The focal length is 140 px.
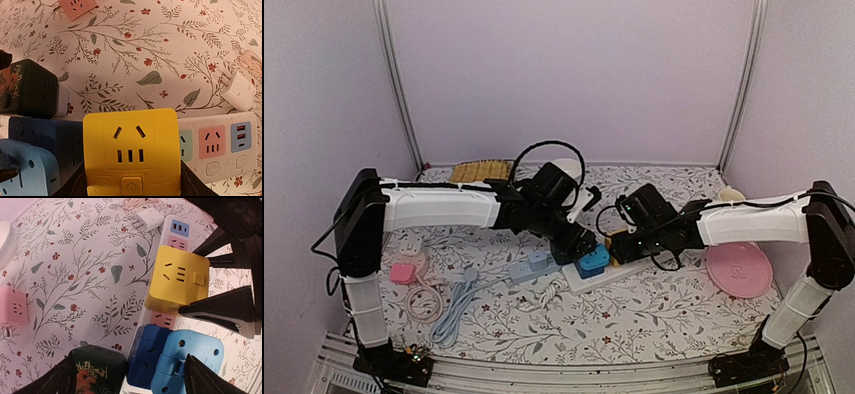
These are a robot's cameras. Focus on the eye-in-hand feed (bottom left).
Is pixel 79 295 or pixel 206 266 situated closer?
pixel 206 266

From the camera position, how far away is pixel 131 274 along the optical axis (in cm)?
22.7

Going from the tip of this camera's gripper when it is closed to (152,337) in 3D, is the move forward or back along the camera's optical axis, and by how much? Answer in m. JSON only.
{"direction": "forward", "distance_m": 0.023}

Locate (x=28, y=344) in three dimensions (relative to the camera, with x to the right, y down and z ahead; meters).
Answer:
(-0.176, 0.088, 0.189)

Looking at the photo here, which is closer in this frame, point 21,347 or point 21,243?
point 21,347

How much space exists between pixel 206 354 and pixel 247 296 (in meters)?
0.058

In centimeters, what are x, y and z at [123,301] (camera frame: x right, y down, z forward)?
(-1.0, 1.1, 21.5)

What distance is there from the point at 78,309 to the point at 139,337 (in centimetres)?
12.7

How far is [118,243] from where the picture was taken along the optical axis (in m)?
0.244

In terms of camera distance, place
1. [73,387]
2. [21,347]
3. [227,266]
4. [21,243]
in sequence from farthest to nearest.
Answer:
1. [21,243]
2. [21,347]
3. [227,266]
4. [73,387]

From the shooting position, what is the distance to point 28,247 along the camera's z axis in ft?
0.790

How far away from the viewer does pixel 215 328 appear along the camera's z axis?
0.206 m

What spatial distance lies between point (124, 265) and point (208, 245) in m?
0.142

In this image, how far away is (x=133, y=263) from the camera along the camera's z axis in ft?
0.766

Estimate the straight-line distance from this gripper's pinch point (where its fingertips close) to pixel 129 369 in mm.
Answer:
26

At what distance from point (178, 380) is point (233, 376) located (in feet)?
0.656

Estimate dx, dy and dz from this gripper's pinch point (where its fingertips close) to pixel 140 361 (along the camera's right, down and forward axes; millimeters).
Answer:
(9, 6, 17)

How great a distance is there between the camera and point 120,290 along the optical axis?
0.721 feet

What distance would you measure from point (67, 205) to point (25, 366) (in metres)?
0.363

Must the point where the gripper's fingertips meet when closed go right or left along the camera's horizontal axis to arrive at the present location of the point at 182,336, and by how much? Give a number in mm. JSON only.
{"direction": "right", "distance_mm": 41}

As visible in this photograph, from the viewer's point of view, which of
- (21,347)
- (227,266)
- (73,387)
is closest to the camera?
(73,387)

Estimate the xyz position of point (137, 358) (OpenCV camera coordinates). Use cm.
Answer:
(0.6, 5.5, 11.1)

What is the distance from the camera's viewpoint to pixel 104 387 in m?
0.103

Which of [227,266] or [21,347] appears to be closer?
[227,266]

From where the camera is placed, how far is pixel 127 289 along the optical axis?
22.0 cm

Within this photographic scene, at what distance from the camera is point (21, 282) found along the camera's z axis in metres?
0.219

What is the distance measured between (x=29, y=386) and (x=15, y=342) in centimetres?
21.5
